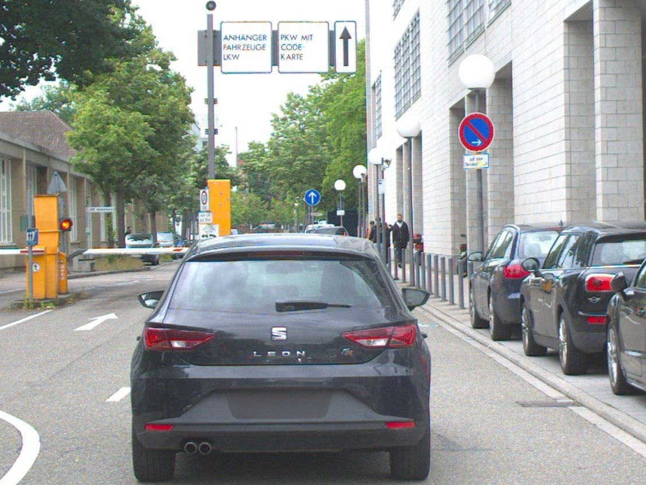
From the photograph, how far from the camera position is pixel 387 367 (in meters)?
10.6

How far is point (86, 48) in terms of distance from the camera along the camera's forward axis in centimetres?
5335

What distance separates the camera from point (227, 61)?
3942 cm

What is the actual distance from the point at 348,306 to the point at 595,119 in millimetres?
23532

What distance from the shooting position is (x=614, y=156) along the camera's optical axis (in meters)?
33.6

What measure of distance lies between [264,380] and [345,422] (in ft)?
1.59

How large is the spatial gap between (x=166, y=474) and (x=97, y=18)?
130ft

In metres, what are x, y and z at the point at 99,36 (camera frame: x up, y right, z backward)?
(5.33, -5.83, -51.69)

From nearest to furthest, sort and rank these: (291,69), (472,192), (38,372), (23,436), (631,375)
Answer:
(23,436) → (631,375) → (38,372) → (291,69) → (472,192)

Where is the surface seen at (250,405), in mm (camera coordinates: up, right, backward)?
(-865, -386, -10552)

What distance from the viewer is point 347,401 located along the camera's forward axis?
10569 millimetres

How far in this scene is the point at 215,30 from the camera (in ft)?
130

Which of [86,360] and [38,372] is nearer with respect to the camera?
[38,372]

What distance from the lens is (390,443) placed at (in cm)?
1065

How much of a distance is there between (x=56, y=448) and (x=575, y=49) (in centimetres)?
2210

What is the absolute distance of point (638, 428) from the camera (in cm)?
1453

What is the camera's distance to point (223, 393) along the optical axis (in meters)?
10.6

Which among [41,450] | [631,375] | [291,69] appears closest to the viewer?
[41,450]

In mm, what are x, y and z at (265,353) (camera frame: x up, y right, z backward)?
(-586, -305, -10554)

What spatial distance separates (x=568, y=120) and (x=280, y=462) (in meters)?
25.2

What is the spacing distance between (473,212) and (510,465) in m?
44.4

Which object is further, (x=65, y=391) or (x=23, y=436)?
(x=65, y=391)

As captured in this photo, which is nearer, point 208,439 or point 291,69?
point 208,439
